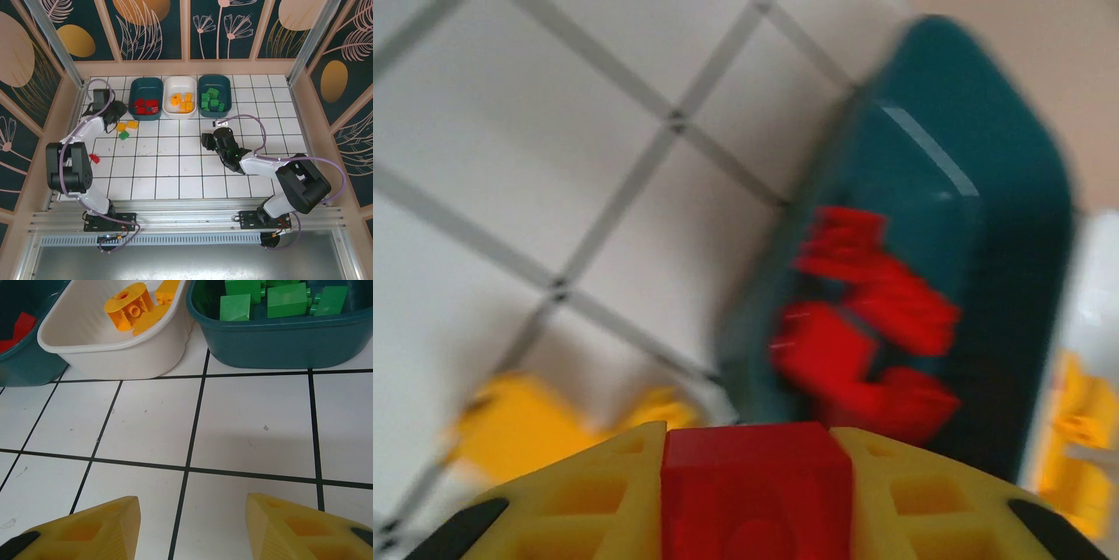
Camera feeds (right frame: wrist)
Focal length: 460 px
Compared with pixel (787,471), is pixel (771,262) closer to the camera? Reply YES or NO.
NO
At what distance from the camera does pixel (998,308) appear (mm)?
279 mm
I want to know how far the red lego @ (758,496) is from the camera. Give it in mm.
69 mm
